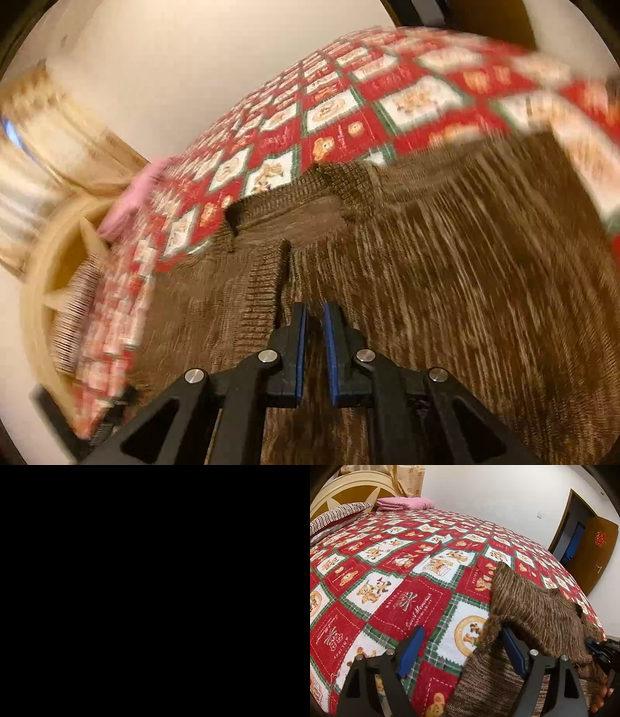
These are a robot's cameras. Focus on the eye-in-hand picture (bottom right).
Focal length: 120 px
The camera is separated from the brown knitted sweater at pixel (532, 604) by 16 centimeters.
The actual distance between the point at (473, 586) and the pink folded blanket at pixel (405, 503) is close to 105 centimeters.
The point at (473, 586) and the red patchwork bedspread at pixel (391, 585) differ in depth, and the closer of them is the red patchwork bedspread at pixel (391, 585).
The range from the camera to the pink folded blanket at pixel (405, 503) is 68 centimeters.
